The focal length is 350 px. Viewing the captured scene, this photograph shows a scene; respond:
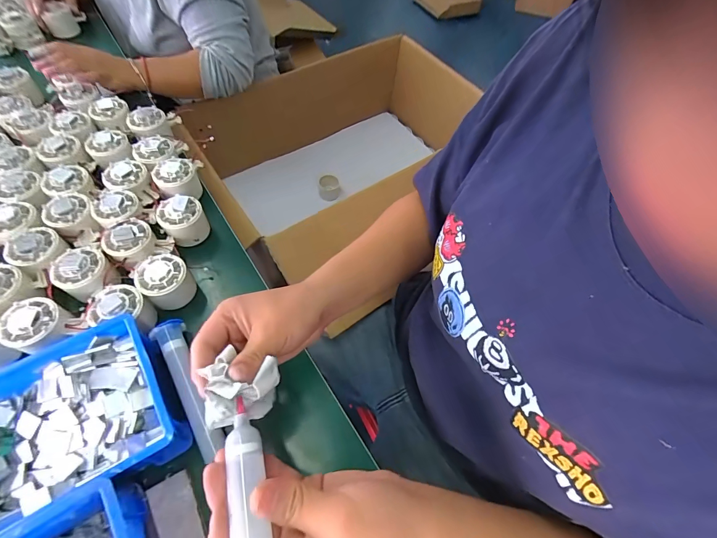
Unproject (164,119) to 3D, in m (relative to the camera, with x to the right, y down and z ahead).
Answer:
(-0.321, -0.248, 0.572)

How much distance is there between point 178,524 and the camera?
12.44 inches

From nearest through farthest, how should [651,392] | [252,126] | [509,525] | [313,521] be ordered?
[651,392] → [313,521] → [509,525] → [252,126]

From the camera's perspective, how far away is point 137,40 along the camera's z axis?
0.754 metres

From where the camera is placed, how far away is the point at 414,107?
3.863ft

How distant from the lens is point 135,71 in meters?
0.631

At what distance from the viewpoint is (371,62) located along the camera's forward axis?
946 millimetres

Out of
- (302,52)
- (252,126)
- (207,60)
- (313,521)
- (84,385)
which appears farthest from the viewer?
(302,52)

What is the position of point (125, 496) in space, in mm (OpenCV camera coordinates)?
(-211, 207, 313)

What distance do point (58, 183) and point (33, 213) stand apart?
0.051 metres

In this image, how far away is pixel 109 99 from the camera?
1.832 ft

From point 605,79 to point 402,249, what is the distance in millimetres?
253

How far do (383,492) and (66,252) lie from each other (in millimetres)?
439

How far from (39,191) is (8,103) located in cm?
20.5

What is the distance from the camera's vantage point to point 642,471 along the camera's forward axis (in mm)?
208

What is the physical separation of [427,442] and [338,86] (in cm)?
88.4

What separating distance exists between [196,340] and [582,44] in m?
0.364

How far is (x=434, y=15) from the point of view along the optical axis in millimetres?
2184

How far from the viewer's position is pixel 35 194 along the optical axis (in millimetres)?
458

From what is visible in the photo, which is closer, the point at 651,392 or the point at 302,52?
the point at 651,392

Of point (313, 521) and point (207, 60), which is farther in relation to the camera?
point (207, 60)

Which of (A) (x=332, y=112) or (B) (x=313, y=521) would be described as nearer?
(B) (x=313, y=521)

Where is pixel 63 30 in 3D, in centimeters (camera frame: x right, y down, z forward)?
(-63.6, -51.4, 74.5)
